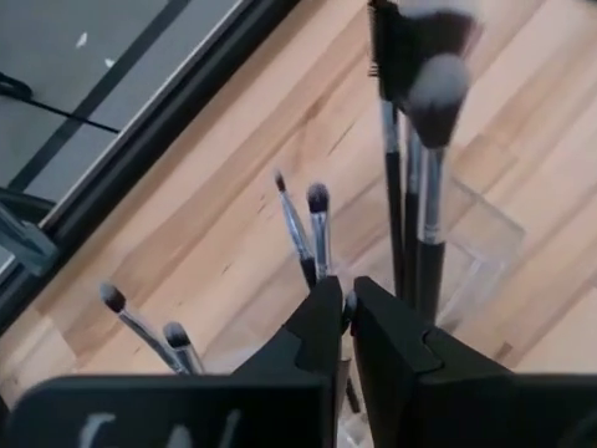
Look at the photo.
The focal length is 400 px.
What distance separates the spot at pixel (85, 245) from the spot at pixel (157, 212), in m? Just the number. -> 0.060
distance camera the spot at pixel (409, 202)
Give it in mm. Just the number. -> 155
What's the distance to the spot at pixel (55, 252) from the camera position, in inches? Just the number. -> 10.6
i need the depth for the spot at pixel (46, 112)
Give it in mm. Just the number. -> 1522
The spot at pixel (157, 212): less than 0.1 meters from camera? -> no
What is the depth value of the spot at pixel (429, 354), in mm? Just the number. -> 64
